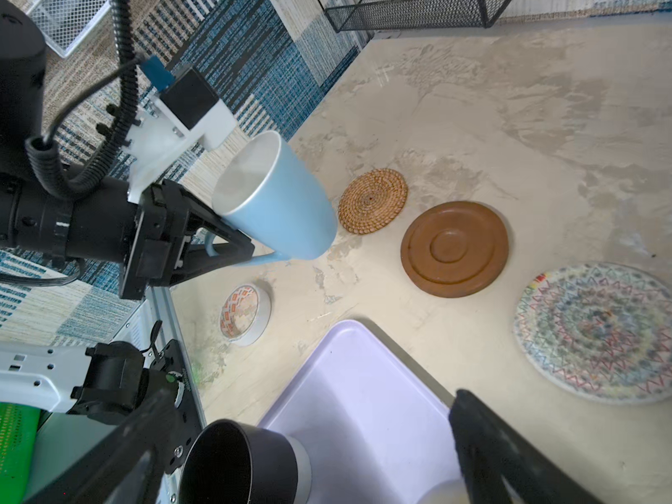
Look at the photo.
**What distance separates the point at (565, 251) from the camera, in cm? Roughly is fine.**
28

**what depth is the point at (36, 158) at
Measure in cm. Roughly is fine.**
13

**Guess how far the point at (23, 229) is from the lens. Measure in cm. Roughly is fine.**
15

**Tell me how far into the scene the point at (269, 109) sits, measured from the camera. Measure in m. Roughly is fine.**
0.66

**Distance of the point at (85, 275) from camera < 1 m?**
yes

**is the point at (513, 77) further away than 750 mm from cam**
no

